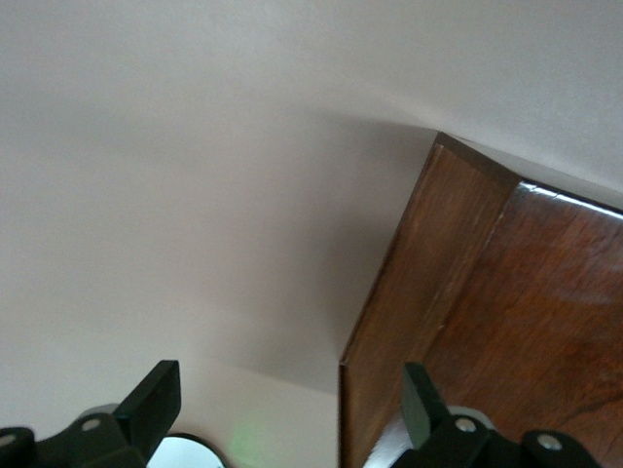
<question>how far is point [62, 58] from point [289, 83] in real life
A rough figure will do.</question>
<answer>roughly 10 inches</answer>
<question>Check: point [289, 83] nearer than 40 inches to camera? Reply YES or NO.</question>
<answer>YES</answer>
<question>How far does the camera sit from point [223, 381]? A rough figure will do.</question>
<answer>roughly 23 inches</answer>
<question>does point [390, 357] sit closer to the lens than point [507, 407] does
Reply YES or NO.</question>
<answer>NO</answer>
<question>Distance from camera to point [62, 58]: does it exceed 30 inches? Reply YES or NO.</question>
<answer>NO</answer>
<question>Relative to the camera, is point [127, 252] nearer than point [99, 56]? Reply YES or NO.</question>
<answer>NO</answer>
